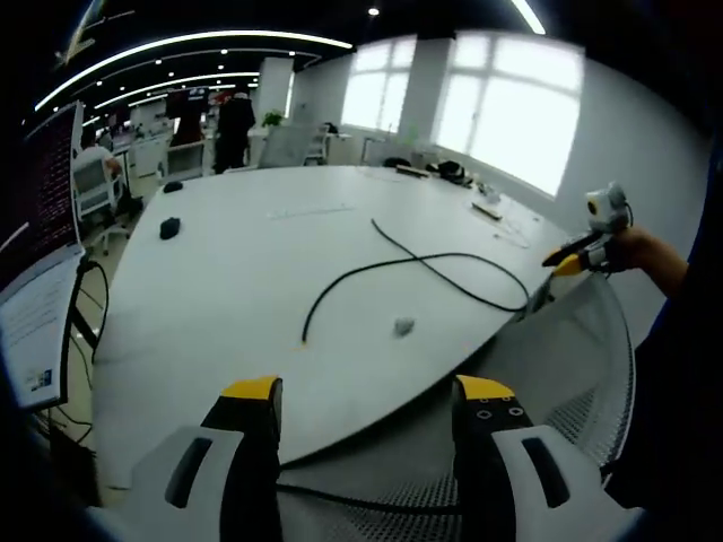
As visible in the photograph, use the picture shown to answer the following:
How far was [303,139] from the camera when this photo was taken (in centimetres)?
140.6

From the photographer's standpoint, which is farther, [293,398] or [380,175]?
[380,175]

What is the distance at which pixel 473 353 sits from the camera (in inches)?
14.42

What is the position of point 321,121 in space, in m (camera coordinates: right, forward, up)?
(-0.889, 4.008, 3.015)

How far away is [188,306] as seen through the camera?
0.325 metres

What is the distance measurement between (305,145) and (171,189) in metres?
0.955

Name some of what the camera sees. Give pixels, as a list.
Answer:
- small grey cable gland [403,326]

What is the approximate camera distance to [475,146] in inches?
85.74

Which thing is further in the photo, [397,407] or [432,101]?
[432,101]

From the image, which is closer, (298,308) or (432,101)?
(298,308)

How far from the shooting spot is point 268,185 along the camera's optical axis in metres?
0.843

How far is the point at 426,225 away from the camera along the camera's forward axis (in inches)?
29.74

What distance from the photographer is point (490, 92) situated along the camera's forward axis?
1.757 metres

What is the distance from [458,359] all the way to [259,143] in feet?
10.834

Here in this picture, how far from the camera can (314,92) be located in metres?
3.881

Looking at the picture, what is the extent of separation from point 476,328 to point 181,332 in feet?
1.679

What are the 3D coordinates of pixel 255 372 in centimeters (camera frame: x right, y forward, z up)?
(-14.6, 27.4, -13.0)

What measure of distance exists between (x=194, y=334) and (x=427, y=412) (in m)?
0.356
